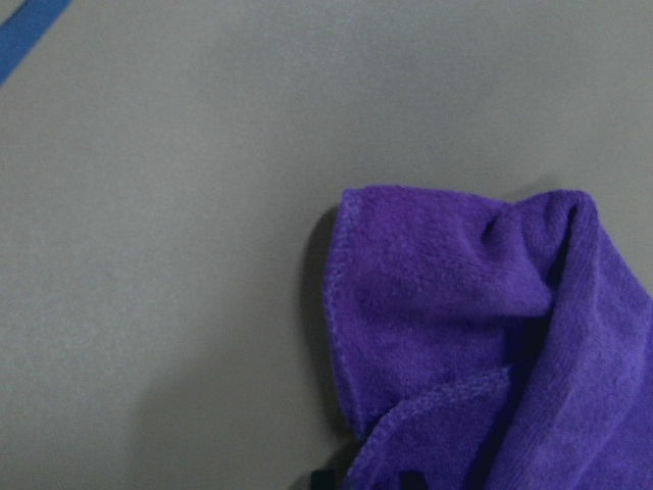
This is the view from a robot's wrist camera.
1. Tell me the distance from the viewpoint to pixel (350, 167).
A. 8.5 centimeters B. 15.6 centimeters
B
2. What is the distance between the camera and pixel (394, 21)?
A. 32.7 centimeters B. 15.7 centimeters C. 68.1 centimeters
B
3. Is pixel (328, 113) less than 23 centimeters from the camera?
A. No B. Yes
B
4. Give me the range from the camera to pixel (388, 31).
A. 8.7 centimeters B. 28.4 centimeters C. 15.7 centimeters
C
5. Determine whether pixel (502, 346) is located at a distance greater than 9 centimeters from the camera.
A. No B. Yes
B
